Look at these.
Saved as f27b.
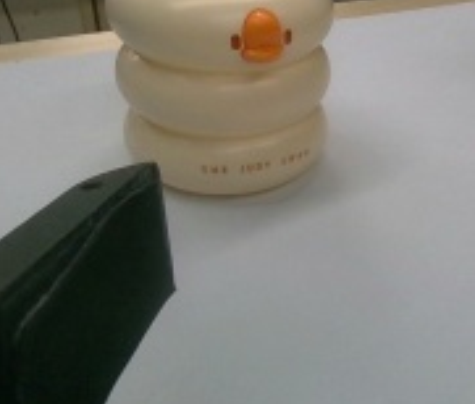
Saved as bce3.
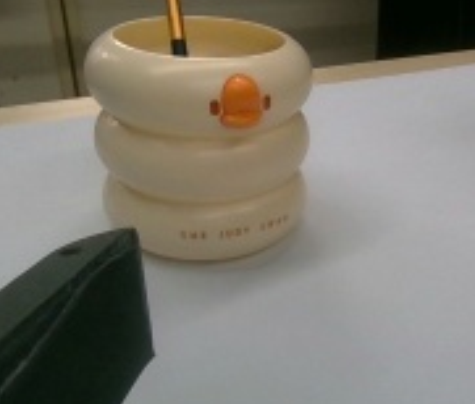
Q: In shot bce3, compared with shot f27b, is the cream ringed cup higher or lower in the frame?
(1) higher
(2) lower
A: 2
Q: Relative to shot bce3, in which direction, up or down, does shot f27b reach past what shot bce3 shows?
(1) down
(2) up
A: 1
